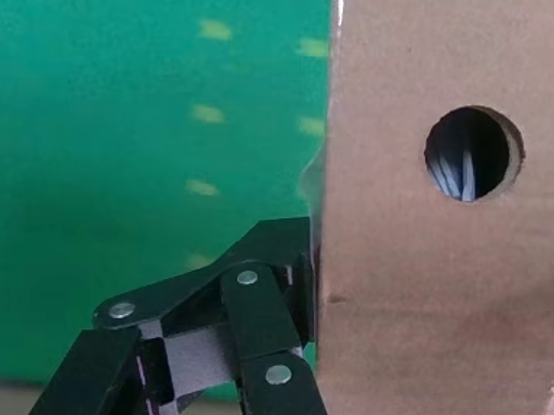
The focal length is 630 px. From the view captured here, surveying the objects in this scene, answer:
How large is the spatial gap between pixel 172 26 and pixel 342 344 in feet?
1.372

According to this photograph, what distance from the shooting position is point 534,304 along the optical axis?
120 millimetres

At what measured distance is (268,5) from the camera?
1.608 ft

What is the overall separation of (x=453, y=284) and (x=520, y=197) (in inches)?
0.86

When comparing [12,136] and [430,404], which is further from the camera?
[12,136]

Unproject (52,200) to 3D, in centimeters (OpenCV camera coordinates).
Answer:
(-16.1, -0.6, 50.9)

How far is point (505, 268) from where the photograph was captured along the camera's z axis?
0.394 feet

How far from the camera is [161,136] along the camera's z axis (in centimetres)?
49.9

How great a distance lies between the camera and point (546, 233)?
0.388 feet

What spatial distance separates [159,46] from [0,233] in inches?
7.09

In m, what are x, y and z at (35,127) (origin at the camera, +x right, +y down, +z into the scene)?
(-0.175, -0.060, 0.512)

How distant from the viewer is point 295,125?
485 mm

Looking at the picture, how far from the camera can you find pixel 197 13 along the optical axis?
19.59 inches

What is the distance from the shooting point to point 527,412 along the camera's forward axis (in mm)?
122

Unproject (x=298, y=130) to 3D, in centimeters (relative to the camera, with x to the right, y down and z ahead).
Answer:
(1.8, -5.8, 48.4)

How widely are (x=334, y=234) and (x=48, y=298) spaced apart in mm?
426

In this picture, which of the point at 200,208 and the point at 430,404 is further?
the point at 200,208

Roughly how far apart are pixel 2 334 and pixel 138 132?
176mm

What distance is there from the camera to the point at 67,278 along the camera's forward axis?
50.7 centimetres

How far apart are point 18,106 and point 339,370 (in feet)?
1.475

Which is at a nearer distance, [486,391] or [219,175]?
[486,391]
